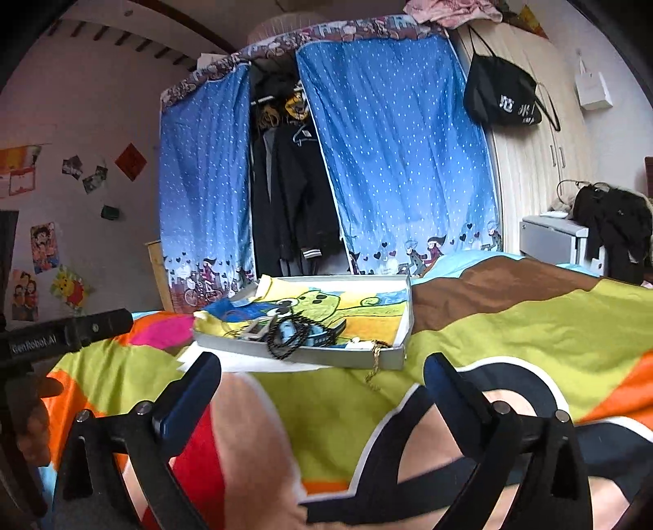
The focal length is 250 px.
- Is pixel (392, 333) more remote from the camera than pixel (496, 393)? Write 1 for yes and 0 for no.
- 1
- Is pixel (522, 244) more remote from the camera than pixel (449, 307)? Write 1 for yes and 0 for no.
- 1
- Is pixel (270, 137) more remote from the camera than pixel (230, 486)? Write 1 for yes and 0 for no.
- 1
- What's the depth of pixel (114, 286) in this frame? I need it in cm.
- 168.6 cm.
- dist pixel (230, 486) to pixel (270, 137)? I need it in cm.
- 114.6 cm.
